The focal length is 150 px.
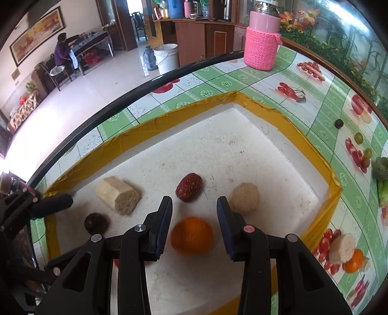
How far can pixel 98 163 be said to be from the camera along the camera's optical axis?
0.15 m

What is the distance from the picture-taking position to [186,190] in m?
0.14

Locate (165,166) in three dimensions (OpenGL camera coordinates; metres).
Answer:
(-0.030, -0.005, -0.164)

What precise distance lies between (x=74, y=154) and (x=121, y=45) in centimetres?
386.5

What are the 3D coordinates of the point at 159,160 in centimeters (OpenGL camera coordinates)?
(-3.8, 0.2, -16.8)

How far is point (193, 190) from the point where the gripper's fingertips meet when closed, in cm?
1.2

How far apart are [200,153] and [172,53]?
1706 millimetres

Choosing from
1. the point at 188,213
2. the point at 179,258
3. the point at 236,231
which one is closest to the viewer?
the point at 236,231

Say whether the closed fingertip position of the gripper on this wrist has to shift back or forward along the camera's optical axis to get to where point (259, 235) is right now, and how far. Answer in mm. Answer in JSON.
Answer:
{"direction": "back", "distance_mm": 60}

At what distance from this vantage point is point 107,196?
118 mm

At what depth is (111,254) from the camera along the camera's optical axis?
0.06 metres

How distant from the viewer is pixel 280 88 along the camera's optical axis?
0.788 feet

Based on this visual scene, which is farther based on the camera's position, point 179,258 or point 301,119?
point 301,119

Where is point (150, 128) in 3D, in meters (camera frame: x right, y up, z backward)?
(-0.047, 0.037, -0.158)

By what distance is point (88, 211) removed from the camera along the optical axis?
138 mm

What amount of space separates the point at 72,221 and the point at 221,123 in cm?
23.5

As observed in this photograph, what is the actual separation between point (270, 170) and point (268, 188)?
0.02 m

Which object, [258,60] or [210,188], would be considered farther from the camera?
[258,60]

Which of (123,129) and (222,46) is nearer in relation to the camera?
(123,129)

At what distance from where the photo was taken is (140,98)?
0.23 meters

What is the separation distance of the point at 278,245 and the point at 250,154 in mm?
117

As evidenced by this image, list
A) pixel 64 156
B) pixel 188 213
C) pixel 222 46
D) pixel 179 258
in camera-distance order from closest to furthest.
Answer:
pixel 179 258 → pixel 188 213 → pixel 64 156 → pixel 222 46

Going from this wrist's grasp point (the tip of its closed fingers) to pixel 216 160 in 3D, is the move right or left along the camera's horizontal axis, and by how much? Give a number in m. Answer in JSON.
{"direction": "right", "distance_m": 0.026}

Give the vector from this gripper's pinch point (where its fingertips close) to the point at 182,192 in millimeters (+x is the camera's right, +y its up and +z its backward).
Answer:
(-10, 8, -6)

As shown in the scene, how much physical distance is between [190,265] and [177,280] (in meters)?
0.02

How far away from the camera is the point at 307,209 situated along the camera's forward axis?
5.00 inches

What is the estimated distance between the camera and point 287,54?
297 millimetres
